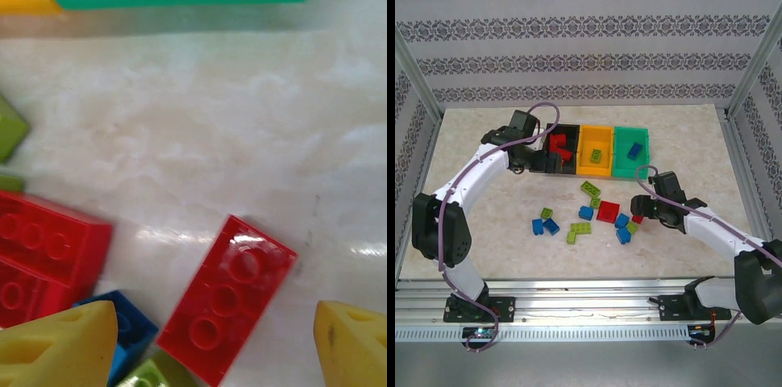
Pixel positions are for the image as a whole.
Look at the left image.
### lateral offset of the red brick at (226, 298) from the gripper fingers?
0.2 inches to the right

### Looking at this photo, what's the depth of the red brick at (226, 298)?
5.3 inches

